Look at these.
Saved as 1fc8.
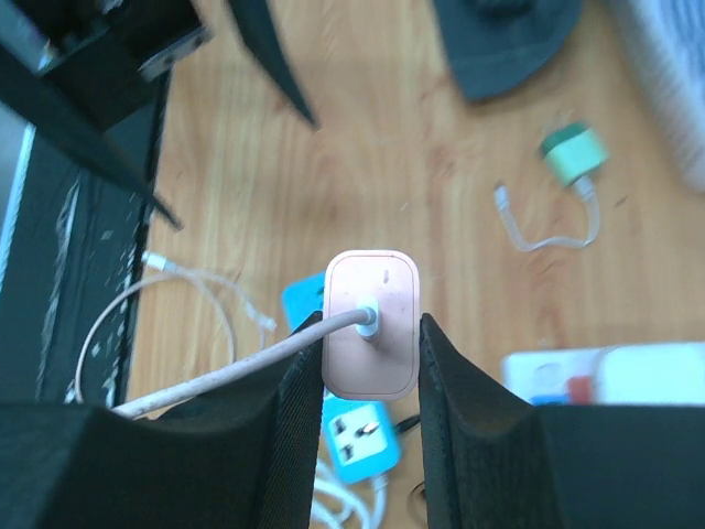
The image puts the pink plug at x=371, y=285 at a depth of 13.1 cm.
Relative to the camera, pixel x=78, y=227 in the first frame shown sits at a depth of 46.2 cm.
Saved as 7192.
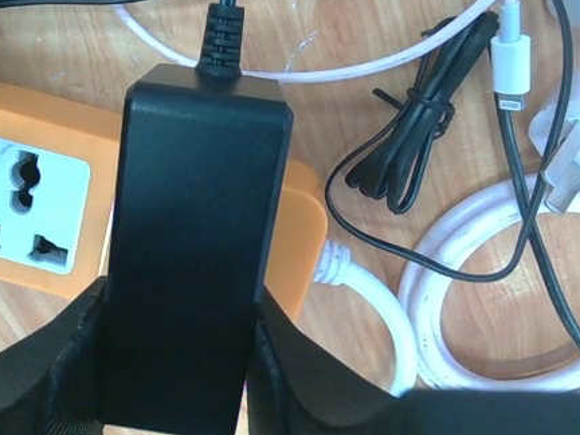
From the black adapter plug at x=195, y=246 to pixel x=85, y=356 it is 2.7 cm.
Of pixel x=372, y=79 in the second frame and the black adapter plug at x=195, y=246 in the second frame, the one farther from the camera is pixel x=372, y=79 in the second frame.
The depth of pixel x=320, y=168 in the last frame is 19.4 cm.
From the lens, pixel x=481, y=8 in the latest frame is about 14.7 cm away.
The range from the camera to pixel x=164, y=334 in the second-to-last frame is 42.8 cm.
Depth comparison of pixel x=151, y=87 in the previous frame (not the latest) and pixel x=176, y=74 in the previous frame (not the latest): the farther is pixel x=176, y=74 in the previous frame (not the latest).
